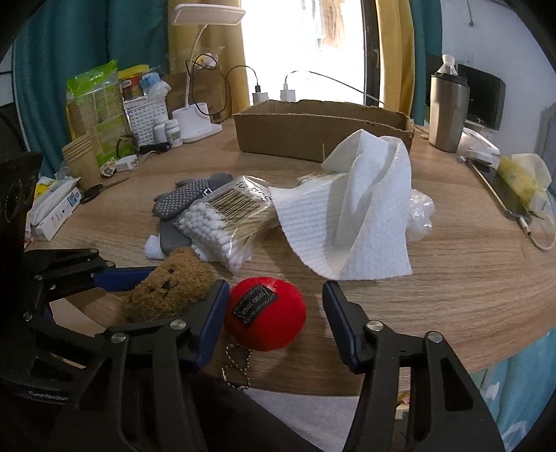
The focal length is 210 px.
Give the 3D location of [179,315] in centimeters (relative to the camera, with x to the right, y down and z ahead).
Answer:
(-5.6, 5.2, 11.0)

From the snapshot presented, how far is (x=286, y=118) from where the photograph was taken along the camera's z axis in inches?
10.06

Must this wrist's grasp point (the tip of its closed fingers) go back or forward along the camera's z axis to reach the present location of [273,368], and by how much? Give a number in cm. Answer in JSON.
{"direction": "back", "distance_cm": 2.4}

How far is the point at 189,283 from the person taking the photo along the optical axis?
12.0cm

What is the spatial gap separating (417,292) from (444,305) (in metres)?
0.027

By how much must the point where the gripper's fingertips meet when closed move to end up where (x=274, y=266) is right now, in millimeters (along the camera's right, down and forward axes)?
(-1, -7, 34)

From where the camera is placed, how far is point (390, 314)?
0.120 meters

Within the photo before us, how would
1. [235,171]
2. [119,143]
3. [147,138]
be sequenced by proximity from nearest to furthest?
1. [235,171]
2. [119,143]
3. [147,138]

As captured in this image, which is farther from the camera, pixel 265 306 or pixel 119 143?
pixel 119 143

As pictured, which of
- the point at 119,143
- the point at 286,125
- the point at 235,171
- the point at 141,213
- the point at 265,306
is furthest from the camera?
the point at 119,143

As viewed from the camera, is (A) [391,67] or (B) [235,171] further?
(A) [391,67]

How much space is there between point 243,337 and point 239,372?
2.8 centimetres

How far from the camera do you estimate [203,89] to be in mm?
450

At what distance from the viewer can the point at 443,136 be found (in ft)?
0.989

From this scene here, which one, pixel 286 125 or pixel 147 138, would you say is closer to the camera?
pixel 286 125

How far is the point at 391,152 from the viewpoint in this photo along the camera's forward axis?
136 mm

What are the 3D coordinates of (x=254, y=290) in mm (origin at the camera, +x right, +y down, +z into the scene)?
(-11, 34, 112)

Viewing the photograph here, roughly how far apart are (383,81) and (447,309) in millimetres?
1076

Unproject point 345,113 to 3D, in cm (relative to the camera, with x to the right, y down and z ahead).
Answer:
(12.2, -19.7, 32.0)

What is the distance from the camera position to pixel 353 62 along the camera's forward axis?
3.970ft

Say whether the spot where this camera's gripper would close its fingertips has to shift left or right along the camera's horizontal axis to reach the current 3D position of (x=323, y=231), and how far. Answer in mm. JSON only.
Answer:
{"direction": "right", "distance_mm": 35}

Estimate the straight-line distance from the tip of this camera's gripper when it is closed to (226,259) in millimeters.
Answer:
38

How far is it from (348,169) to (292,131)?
12.4cm

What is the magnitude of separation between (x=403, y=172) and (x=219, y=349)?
0.162 m

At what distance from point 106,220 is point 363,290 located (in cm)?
31.6

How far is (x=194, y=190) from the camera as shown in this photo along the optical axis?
20.1 cm

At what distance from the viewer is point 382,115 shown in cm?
29.0
